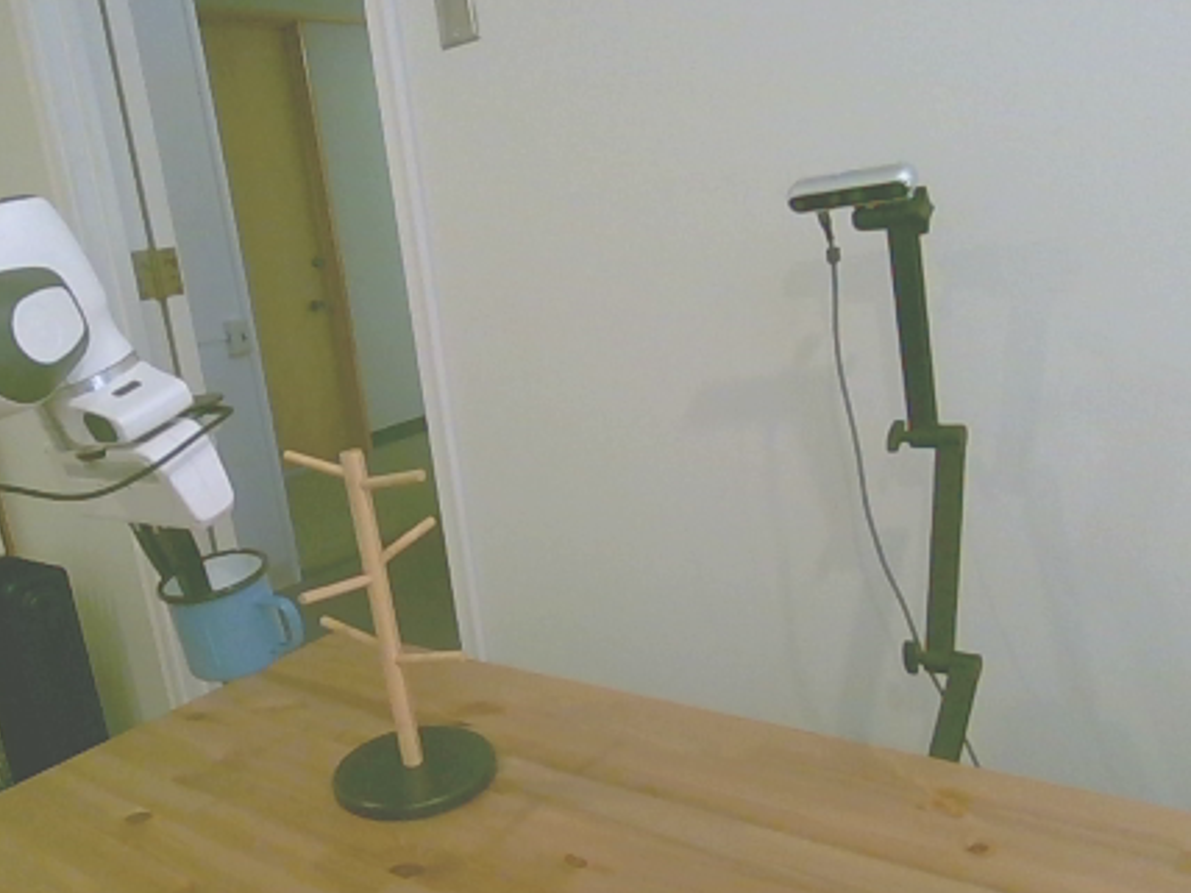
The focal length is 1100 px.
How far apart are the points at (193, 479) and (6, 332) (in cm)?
16.2
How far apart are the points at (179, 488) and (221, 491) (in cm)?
3.3
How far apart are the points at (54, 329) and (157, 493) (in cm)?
14.5
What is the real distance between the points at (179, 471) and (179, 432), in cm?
2.9
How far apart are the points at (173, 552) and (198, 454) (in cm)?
11.5
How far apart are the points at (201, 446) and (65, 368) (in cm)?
10.9
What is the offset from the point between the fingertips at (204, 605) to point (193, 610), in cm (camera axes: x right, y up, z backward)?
-0.6, -0.4, 1.1
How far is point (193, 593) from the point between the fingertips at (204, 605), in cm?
2.3
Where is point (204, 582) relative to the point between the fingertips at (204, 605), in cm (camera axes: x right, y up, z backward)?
0.4, 1.9, 1.3
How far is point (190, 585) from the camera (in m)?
0.89
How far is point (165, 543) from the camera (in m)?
0.87
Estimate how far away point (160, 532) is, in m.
0.86
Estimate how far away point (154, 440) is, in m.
0.78
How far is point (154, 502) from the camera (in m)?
0.82
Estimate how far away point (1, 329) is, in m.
0.69
